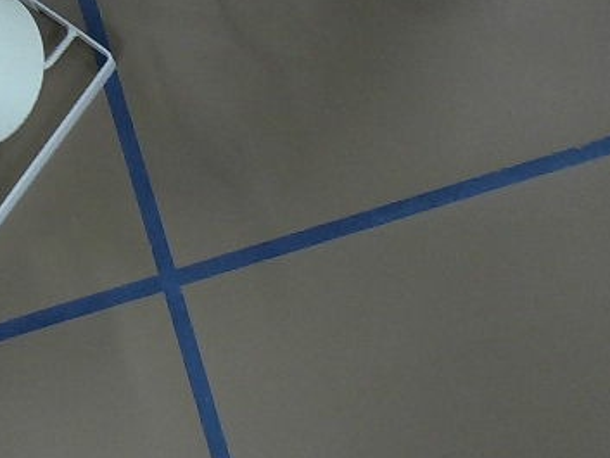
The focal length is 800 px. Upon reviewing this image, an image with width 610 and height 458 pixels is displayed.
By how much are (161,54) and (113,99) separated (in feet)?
0.124

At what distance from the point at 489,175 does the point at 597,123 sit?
0.065 metres

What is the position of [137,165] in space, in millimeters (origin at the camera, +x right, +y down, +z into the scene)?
(-95, -36, 446)

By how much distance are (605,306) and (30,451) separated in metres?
0.324

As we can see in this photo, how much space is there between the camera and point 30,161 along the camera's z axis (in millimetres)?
441

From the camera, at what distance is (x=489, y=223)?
17.97 inches

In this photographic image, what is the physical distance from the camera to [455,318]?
452 mm

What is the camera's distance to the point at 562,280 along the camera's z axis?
1.499ft

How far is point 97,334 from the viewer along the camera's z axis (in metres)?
0.438

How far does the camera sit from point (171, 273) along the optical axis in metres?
0.443

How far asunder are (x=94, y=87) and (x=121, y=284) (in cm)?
11.3

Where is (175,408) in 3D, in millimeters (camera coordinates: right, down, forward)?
(-71, 99, 438)

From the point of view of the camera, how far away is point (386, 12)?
461mm

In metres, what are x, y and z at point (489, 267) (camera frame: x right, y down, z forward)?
(0.100, 0.021, 0.455)

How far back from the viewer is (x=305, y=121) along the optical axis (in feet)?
1.488

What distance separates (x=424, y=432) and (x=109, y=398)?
172 mm

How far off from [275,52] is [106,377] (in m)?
0.206

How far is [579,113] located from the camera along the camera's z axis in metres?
0.463
